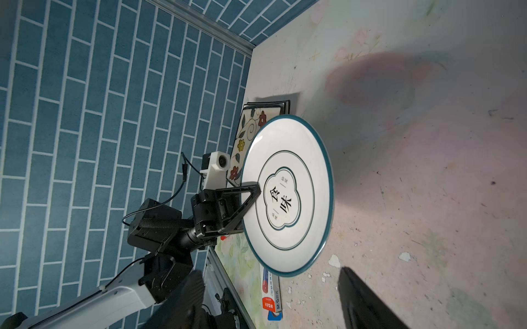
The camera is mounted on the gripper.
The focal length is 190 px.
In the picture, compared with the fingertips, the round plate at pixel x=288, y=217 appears higher.
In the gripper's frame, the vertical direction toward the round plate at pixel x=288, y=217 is down.
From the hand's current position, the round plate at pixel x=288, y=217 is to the right.
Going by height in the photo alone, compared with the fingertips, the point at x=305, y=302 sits lower.
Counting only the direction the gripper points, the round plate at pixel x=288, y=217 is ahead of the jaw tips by 12.0 cm.
